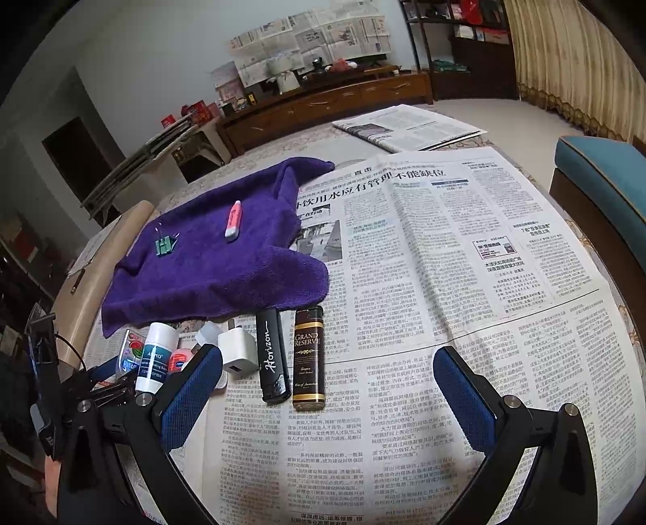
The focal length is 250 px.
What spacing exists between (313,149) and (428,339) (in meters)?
0.40

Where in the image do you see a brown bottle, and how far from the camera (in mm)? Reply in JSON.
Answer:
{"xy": [308, 357], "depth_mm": 167}

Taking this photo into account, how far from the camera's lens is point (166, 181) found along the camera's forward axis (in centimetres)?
130.0

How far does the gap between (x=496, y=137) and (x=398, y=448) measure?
1650 millimetres

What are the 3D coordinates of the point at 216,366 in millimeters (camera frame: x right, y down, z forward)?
(-51, 41, 100)

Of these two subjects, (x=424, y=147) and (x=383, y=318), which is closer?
(x=383, y=318)

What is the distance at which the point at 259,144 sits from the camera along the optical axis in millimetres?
1864

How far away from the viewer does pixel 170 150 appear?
120.2 cm

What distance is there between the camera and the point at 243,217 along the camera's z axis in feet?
1.06

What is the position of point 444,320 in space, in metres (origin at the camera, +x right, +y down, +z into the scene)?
(0.082, 0.031, 0.160)

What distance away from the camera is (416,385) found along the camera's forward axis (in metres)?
0.14

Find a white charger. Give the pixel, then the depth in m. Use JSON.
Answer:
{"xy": [237, 351], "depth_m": 0.169}

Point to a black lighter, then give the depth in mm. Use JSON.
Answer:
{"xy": [271, 358], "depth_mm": 174}

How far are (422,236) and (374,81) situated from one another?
197.3 centimetres

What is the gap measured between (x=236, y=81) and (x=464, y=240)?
2.50m

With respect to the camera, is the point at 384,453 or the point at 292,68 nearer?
the point at 384,453

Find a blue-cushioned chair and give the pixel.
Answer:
(605,173)

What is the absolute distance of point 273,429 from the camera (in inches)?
5.86

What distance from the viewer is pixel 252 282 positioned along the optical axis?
199 mm

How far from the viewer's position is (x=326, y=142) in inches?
16.87

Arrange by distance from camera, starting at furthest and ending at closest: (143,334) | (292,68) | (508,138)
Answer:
(292,68) > (508,138) > (143,334)
